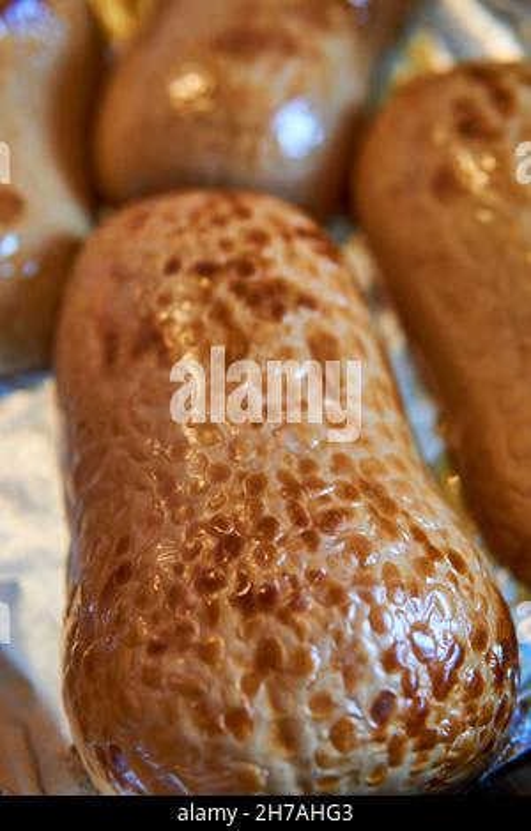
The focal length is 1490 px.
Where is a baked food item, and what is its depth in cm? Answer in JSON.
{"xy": [259, 536], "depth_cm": 33.2}
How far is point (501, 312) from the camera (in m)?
0.377
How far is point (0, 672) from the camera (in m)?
0.369
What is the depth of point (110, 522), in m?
0.349
